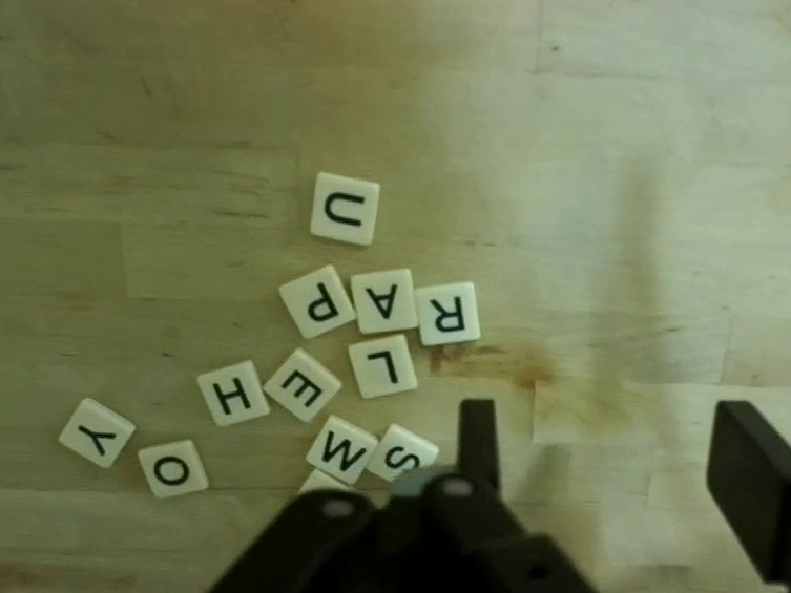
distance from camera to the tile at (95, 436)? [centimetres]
25.5 cm

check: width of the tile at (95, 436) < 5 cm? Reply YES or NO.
YES

